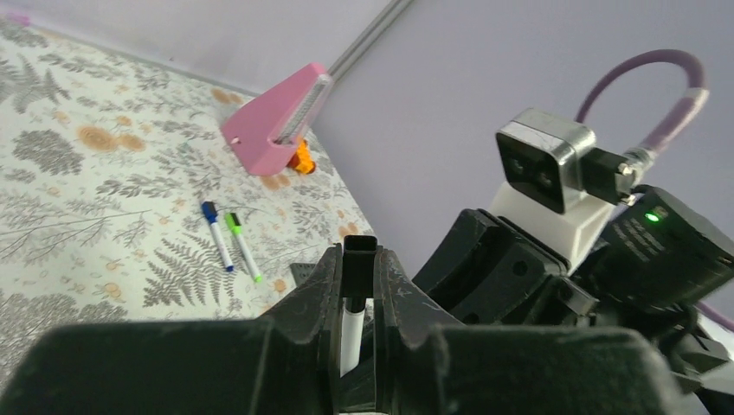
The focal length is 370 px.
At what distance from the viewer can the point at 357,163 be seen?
2.985ft

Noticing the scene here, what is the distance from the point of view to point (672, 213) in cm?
19.3

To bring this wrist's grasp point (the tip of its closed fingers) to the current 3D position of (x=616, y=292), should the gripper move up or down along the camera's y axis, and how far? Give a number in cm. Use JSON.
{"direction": "down", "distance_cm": 2.8}

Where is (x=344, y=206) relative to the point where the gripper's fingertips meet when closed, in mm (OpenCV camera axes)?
(-49, -30, 654)

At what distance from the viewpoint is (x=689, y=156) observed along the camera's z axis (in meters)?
0.607

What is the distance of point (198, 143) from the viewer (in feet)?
1.890

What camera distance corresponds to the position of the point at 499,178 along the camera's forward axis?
0.753 m

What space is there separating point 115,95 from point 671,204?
2.031 feet

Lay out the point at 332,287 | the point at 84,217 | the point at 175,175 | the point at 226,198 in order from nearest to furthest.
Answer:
the point at 332,287
the point at 84,217
the point at 175,175
the point at 226,198

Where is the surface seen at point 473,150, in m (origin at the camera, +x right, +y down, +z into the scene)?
(0.219, -0.128, 0.775)

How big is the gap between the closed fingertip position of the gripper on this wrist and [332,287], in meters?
0.050

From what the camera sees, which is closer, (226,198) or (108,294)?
(108,294)

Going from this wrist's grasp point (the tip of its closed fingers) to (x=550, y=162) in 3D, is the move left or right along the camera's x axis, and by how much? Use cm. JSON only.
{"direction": "right", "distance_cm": 8.4}

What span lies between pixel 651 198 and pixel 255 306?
421mm

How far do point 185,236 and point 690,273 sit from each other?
474 mm

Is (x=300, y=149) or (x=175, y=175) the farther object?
(x=300, y=149)

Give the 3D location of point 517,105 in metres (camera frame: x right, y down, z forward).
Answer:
(0.293, -0.210, 0.731)

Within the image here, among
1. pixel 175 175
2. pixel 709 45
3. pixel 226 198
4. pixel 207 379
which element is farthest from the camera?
pixel 709 45

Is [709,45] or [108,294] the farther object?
[709,45]

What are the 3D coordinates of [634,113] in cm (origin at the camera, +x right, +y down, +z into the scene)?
(46.1, -17.0, 64.0)

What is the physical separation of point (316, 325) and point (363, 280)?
59 mm

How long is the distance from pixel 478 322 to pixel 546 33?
714mm

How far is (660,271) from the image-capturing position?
19.8 centimetres

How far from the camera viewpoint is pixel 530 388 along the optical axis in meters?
0.031

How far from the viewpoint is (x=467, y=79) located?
775 millimetres

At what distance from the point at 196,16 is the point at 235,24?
74 millimetres

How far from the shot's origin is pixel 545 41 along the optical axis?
0.701 m
